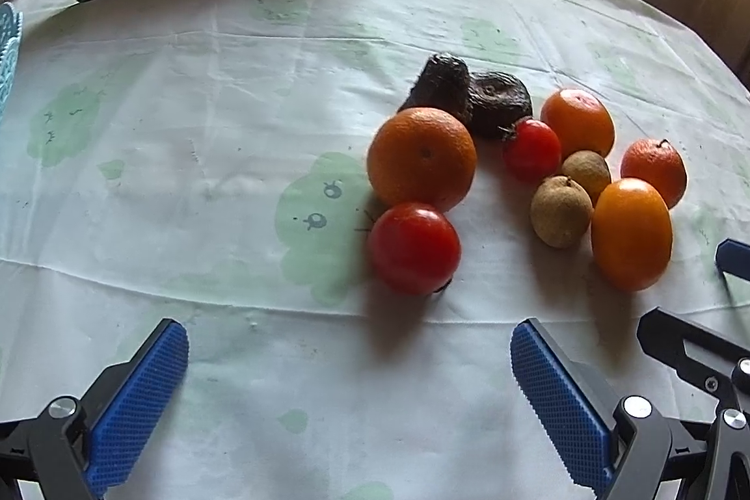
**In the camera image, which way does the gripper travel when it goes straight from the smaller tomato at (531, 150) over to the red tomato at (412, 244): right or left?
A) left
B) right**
A)

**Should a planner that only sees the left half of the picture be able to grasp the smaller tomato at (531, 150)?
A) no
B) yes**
A)

